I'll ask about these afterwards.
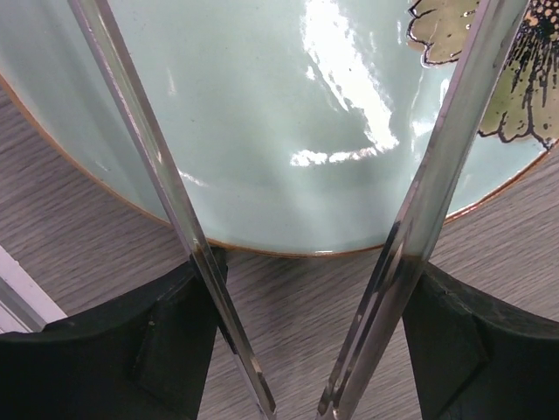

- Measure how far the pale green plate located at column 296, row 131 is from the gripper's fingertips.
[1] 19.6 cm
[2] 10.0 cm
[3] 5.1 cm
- 3
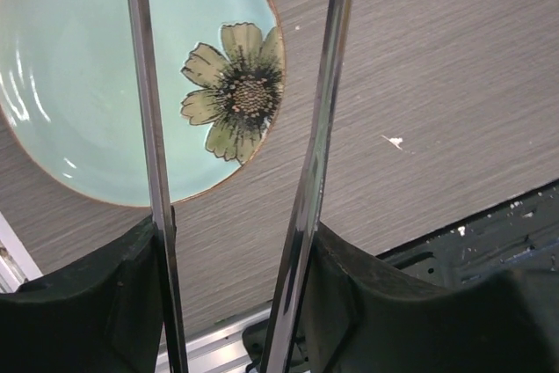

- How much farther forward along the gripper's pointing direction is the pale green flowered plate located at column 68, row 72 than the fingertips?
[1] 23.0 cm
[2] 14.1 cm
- 2
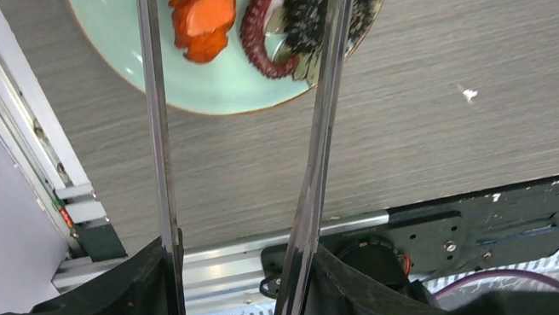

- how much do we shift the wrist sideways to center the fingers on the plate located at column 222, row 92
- 1.1 cm to the left.
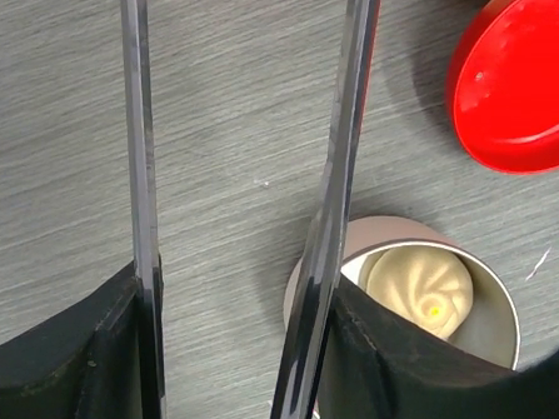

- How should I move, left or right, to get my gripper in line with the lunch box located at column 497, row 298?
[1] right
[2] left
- 1
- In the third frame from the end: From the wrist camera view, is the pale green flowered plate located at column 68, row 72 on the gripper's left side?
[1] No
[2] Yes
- 2
